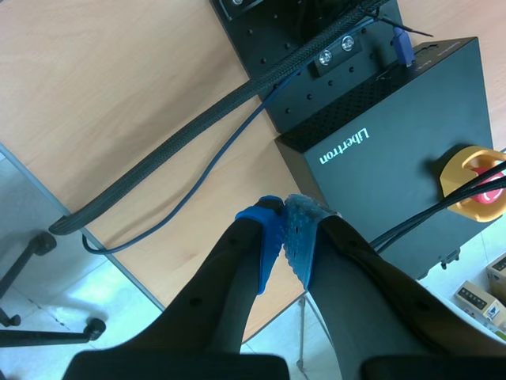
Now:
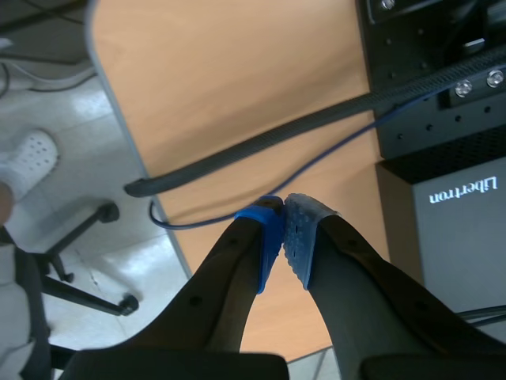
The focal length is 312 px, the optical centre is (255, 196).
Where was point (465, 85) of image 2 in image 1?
[325, 54]
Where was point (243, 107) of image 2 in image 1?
[139, 123]
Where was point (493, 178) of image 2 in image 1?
[364, 129]
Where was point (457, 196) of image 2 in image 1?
[341, 152]
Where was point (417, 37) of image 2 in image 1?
[274, 22]
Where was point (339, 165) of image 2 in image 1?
[244, 150]
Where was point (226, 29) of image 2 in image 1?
[97, 56]
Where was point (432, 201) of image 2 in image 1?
[323, 162]
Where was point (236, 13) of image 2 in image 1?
[102, 38]
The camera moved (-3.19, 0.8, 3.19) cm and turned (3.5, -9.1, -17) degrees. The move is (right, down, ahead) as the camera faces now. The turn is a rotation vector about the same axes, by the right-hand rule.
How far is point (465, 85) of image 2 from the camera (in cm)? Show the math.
In image 1: (325, 54)
Lens distortion: small
With the camera's turn undone = (325, 54) rotated by (-3.5, 9.1, 17) degrees = (414, 103)
Parallax in x = 414 − 465 = -51 px
Pixels from centre = 414 − 255 = 159 px
Depth = (focal length × move right − pixels from centre × move ahead) / parallax = (312 × (-3.19) − 159 × 3.19) / (-51) = (-995.28 − 507.21) / (-51) = -1502.49 / (-51) = 29.5 cm
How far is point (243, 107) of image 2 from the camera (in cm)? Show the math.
In image 1: (139, 123)
Lens distortion: small
With the camera's turn undone = (139, 123) rotated by (-3.5, 9.1, 17) degrees = (215, 123)
Parallax in x = 215 − 243 = -28 px
Pixels from centre = 215 − 255 = -40 px
Depth = (focal length × move right − pixels from centre × move ahead) / parallax = (312 × (-3.19) − (-40) × 3.19) / (-28) = (-995.28 − (-127.6)) / (-28) = -867.68 / (-28) = 31.0 cm
